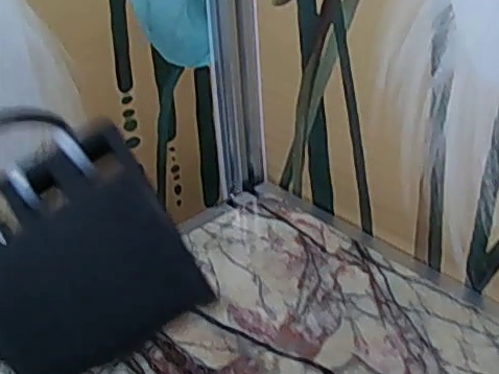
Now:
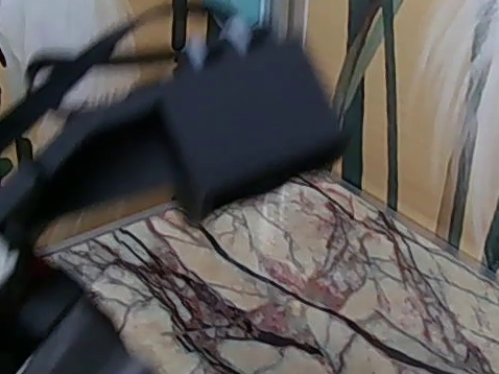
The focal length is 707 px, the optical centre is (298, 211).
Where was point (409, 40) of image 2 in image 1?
[365, 56]
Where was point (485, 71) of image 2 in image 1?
[448, 84]
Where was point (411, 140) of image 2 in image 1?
[379, 162]
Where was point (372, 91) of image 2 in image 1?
[332, 112]
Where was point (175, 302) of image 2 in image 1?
[143, 366]
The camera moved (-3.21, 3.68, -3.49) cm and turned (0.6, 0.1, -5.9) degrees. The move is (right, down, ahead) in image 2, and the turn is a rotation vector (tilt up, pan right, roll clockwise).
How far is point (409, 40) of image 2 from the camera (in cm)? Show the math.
Match in image 1: (365, 56)
Lens distortion: too large to triangulate
Depth by eye ≈ 61.7 cm
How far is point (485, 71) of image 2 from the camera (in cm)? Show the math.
Match in image 1: (448, 84)
Lens distortion: too large to triangulate
Depth by eye ≈ 56.3 cm
